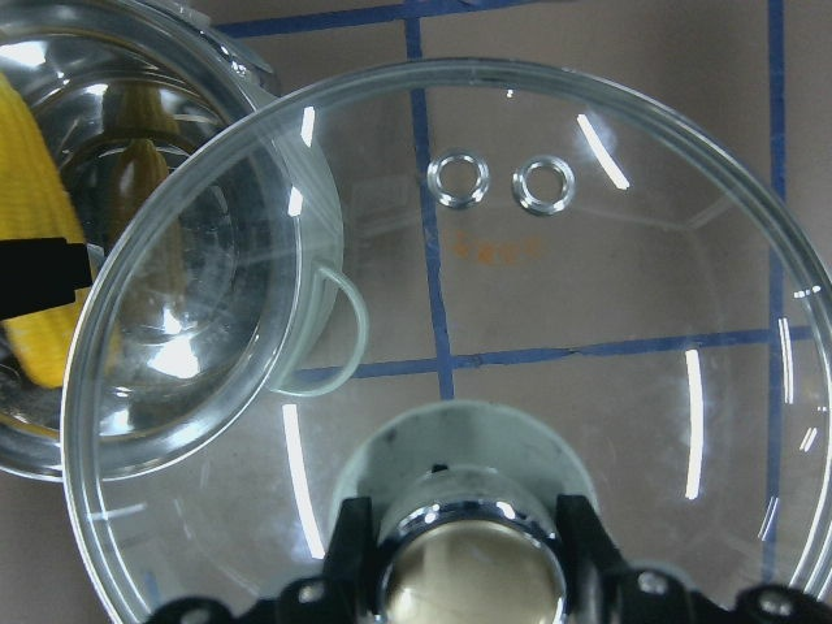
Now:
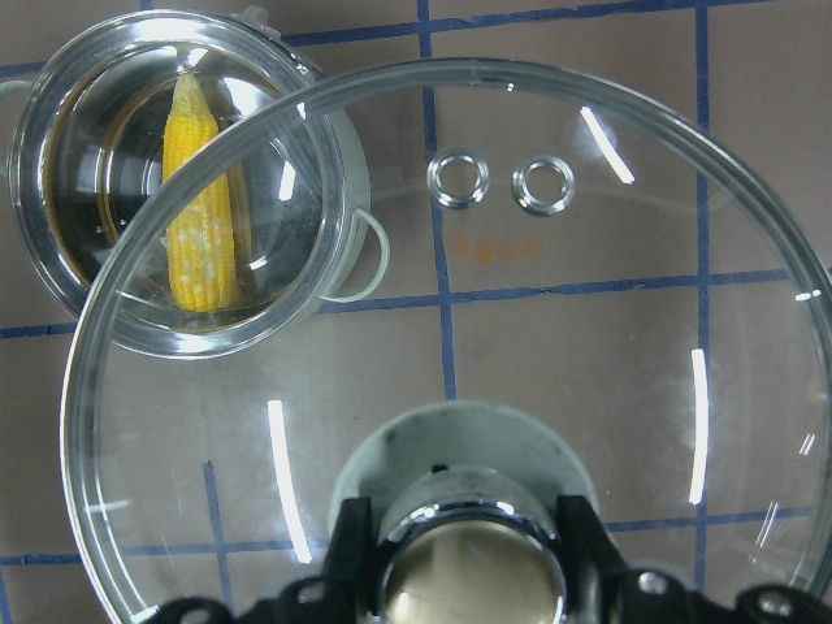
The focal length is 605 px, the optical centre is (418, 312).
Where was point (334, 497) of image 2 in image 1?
moved
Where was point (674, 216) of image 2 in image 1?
[739, 254]
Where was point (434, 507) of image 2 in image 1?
moved
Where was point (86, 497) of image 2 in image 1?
moved
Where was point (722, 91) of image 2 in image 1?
[801, 92]
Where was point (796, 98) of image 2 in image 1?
out of view
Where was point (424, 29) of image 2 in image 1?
[411, 13]
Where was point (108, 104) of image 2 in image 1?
out of view
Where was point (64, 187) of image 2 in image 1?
out of view
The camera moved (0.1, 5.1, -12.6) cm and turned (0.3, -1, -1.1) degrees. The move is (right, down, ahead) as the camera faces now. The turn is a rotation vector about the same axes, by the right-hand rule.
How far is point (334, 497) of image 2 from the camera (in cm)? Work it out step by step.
In image 1: it moved, so can't triangulate
Estimated depth ≈ 15.3 cm
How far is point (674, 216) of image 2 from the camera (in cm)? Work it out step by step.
In image 1: (739, 254)
Lens distortion: small
With the camera's turn undone = (739, 254) rotated by (-0.3, 1, 1.1) degrees = (754, 263)
Parallax in x = 754 − 674 = 80 px
Pixels from centre = 754 − 418 = 336 px
Depth = (focal length × move right − pixels from centre × move ahead) / parallax = (605 × 0.1 − 336 × (-12.6)) / 80 = (60.5 − (-4233.6)) / 80 = 4294.1 / 80 = 53.7 cm
